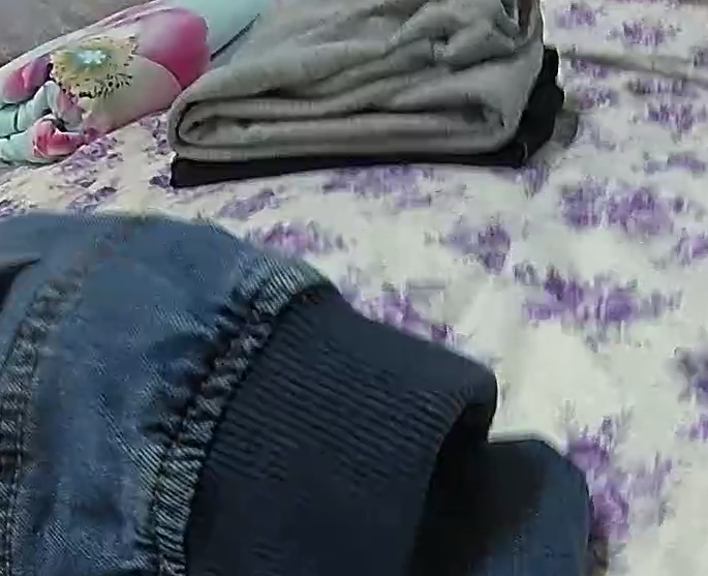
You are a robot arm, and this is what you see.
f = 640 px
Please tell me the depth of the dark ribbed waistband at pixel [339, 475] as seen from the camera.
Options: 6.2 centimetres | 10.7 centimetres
10.7 centimetres

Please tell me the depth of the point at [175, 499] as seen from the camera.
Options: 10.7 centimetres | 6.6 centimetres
10.7 centimetres

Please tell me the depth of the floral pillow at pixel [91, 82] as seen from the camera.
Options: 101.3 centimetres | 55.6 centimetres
55.6 centimetres

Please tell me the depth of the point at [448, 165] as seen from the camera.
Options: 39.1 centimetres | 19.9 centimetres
39.1 centimetres

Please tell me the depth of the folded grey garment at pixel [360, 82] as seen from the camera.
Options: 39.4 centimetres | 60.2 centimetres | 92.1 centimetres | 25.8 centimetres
39.4 centimetres

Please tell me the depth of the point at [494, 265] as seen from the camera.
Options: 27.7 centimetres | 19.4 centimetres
27.7 centimetres

